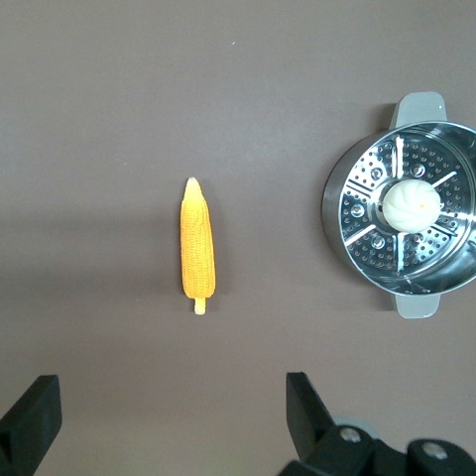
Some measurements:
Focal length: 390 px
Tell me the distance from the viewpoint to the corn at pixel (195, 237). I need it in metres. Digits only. 0.562
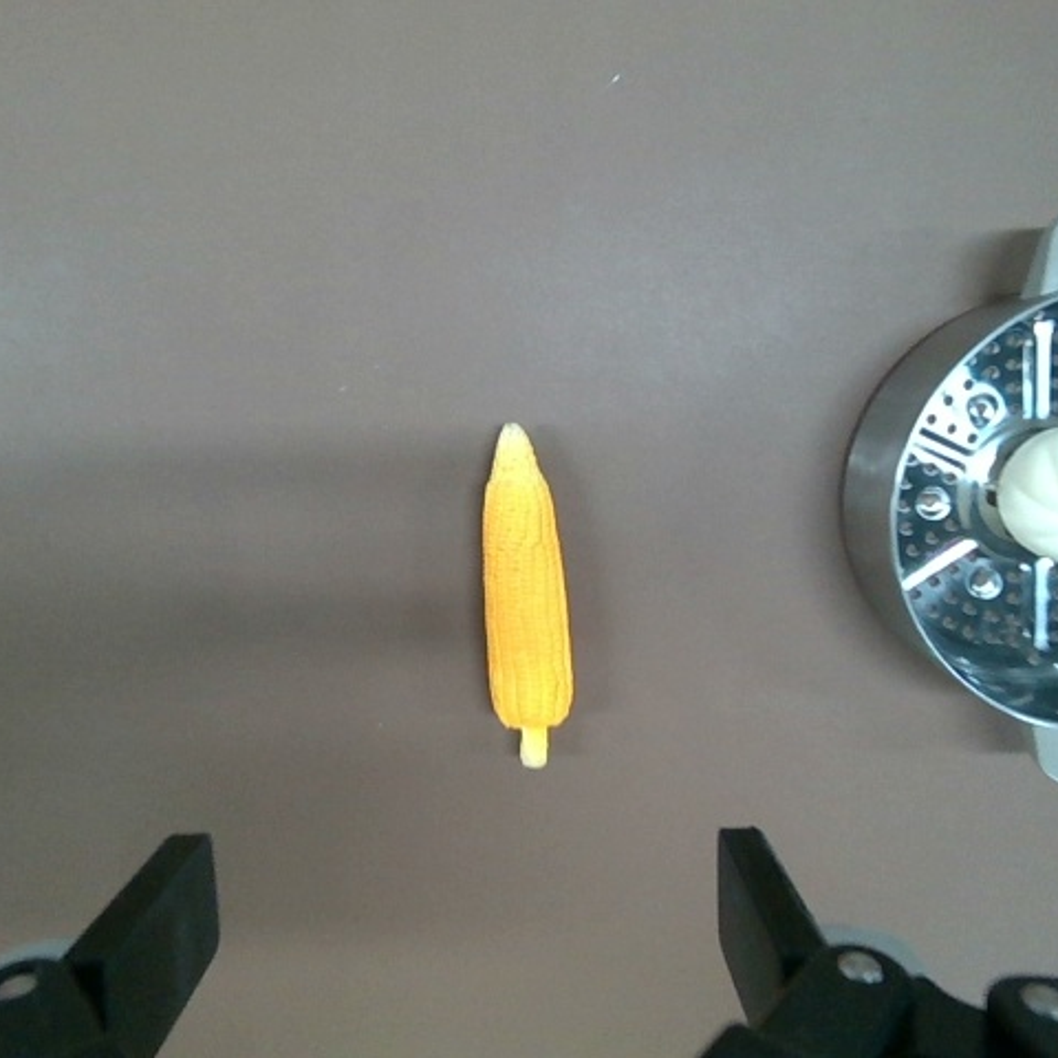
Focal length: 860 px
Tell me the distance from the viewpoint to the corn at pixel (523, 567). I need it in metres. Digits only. 0.489
